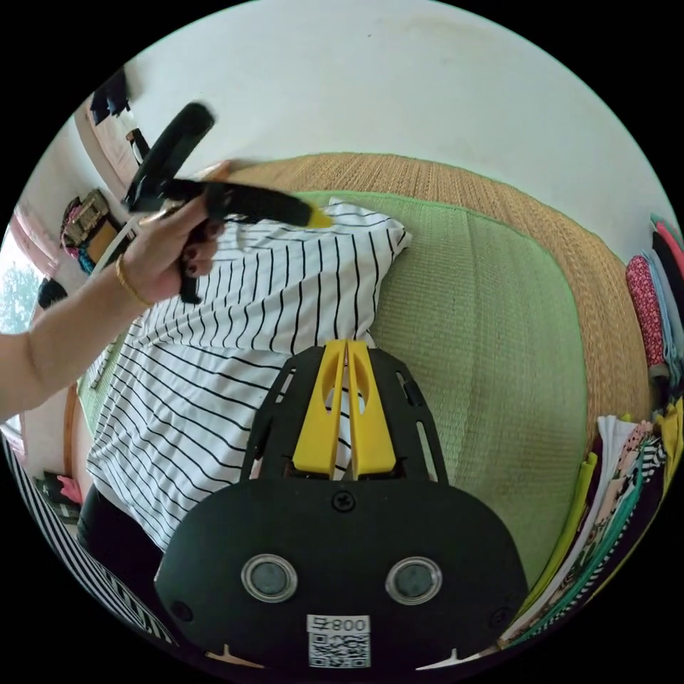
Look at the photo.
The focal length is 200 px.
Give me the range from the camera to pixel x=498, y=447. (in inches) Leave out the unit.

6.9

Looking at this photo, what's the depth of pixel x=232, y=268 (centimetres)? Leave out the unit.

32.5

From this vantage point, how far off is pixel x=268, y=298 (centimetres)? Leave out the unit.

27.9

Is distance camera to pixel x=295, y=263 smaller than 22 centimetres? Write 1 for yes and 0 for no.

0

